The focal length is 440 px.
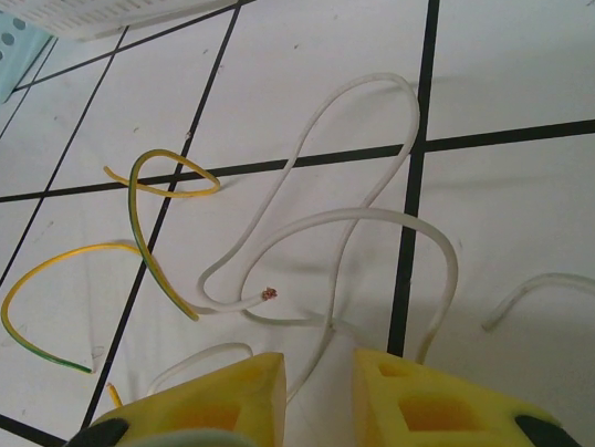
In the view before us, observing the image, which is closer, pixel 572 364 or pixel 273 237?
pixel 572 364

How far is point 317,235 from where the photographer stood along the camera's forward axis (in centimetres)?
12.9

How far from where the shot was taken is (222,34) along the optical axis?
20.9 centimetres

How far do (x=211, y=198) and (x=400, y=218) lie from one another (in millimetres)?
75

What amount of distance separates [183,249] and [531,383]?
11.4 centimetres

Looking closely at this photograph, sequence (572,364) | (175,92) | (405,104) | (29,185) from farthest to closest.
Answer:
(29,185)
(175,92)
(405,104)
(572,364)

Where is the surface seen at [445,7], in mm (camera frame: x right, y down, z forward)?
(49, -72, 142)

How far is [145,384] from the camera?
0.452 feet

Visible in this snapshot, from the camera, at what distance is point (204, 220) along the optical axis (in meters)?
0.16

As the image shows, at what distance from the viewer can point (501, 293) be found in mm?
96

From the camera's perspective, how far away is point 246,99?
0.18 m

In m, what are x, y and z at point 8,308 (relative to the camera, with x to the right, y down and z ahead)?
(-0.129, 0.038, 0.198)

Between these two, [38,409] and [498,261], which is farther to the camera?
[38,409]

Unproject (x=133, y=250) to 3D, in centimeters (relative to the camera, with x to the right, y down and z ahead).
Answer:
(-6.3, 1.0, 16.9)

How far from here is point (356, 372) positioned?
85mm

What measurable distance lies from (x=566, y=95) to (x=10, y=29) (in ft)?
1.21

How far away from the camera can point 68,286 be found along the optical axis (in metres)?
0.18

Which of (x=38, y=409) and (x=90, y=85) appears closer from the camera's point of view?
(x=38, y=409)

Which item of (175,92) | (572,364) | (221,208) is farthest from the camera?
(175,92)

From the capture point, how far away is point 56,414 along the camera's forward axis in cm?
15.2

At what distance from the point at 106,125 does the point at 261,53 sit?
9.8cm
